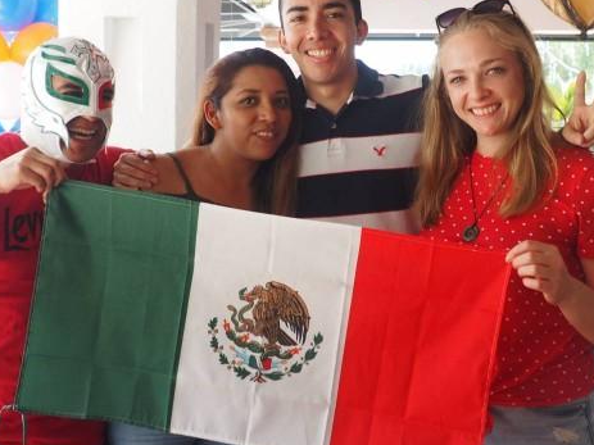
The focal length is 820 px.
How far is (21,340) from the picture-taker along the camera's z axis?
1.68 metres

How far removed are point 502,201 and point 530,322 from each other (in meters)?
0.25

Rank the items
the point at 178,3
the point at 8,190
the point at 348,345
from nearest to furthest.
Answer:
the point at 8,190 < the point at 348,345 < the point at 178,3

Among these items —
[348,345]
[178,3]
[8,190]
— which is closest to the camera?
[8,190]

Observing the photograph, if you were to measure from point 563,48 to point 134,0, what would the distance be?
9.05m

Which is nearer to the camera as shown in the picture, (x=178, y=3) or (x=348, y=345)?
(x=348, y=345)

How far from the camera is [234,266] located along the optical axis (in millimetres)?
1755

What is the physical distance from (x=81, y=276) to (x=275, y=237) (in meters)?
0.42

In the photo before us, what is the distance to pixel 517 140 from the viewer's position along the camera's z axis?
1.72 metres

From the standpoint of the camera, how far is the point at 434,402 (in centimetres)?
174

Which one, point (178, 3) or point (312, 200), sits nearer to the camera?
point (312, 200)

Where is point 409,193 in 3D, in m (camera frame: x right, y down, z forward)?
(0.28, -0.07, 2.00)

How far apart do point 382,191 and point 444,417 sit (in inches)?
22.1

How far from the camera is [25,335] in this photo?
1682 millimetres

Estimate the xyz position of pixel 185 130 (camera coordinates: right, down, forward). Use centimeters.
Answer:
(-50, -41, 362)

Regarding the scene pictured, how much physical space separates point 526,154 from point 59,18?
2591 mm

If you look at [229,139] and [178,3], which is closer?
[229,139]

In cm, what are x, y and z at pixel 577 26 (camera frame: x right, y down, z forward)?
(142, -99, 416)

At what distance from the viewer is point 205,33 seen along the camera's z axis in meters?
3.80

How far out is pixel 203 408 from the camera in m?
1.79

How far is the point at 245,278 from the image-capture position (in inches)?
69.2

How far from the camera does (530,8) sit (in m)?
11.0

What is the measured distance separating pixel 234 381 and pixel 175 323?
18 cm
